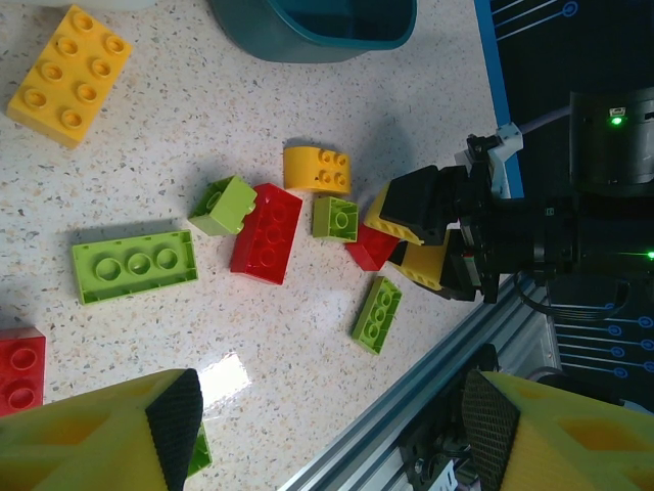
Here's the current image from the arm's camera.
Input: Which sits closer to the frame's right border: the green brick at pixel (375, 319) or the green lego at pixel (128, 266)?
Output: The green brick.
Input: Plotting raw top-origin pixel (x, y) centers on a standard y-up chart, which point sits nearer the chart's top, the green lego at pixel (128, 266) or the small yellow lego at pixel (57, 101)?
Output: The green lego.
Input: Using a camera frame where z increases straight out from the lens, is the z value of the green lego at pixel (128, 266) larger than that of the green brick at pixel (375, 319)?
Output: No.
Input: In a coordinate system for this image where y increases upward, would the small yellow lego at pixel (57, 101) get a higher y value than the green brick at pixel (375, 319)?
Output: Yes.
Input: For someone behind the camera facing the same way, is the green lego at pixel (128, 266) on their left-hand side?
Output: Yes.
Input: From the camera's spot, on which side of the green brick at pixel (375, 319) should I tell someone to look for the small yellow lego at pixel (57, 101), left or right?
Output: Left.
